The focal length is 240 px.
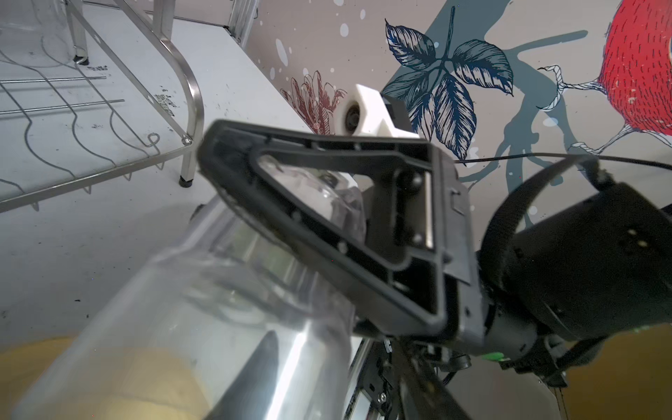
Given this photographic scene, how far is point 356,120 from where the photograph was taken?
159mm

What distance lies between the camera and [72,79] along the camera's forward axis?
32.2 centimetres

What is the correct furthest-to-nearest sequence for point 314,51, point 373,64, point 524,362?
point 314,51 → point 373,64 → point 524,362

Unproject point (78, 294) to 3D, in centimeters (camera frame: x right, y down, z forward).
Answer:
(-24.3, 8.0, 22.4)

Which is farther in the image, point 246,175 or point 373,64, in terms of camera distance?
point 373,64

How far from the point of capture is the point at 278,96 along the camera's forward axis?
0.602m

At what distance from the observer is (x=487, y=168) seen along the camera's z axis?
517mm

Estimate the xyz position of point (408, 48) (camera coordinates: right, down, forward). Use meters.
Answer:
(0.155, -0.307, 0.497)

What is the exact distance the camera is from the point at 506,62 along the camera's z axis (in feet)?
1.409

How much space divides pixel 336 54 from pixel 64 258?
588 millimetres

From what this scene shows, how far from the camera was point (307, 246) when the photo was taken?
0.066 metres

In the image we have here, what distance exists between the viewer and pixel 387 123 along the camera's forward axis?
14.7cm

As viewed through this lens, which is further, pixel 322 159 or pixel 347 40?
pixel 347 40

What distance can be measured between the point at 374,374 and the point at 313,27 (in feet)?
2.255

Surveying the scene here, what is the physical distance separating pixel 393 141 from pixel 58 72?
0.479 meters

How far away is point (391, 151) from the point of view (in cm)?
8.6

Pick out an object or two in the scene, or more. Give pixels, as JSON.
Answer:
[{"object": "clear glass", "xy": [174, 327]}]

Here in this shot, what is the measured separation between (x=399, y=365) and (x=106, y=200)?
1.154 ft
